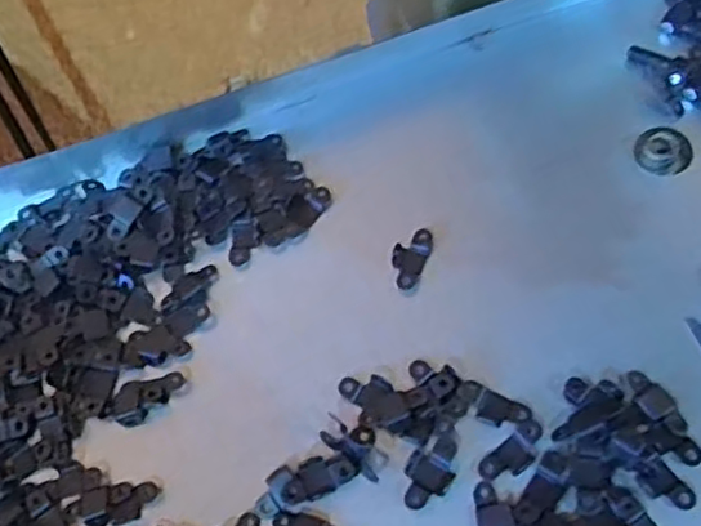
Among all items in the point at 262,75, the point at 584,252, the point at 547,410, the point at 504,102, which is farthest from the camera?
the point at 262,75

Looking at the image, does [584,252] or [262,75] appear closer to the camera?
[584,252]

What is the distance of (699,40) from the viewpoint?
0.453 metres

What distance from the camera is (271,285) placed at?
0.436m

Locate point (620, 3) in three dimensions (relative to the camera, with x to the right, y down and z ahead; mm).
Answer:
(156, -150, 474)

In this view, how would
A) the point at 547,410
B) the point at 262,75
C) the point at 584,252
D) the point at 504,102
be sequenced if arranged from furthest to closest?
1. the point at 262,75
2. the point at 504,102
3. the point at 584,252
4. the point at 547,410

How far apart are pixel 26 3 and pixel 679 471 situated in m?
1.073

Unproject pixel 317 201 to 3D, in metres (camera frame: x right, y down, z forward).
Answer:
(-0.018, -0.033, 0.449)

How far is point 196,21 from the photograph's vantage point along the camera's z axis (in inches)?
49.57

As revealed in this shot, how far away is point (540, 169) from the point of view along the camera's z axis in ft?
1.446

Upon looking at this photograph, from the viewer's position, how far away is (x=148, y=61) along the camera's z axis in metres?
1.305

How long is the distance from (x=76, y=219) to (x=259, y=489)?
0.614 feet

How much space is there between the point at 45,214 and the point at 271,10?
2.861 feet

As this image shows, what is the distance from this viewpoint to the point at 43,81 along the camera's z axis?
1277mm

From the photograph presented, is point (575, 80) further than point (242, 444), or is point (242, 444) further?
point (575, 80)

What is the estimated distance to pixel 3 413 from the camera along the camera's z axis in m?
0.422

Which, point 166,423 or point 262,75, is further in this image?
point 262,75

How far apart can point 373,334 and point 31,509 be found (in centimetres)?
18.4

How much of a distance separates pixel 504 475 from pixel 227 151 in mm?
231

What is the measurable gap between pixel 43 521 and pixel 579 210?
0.305 metres

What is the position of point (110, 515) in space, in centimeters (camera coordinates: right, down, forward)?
(-11.3, 11.9, 39.5)

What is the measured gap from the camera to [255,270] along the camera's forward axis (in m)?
0.441

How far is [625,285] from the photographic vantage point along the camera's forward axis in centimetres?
40.5
